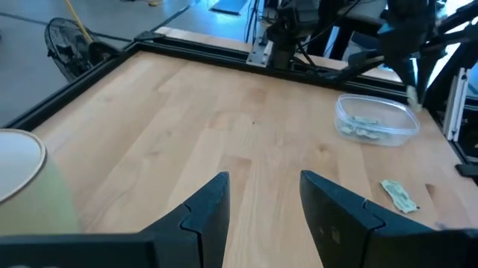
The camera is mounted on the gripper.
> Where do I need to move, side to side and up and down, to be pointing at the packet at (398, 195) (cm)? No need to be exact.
right by 24 centimetres and down by 16 centimetres
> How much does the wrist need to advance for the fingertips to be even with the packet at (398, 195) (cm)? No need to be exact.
approx. 23 centimetres
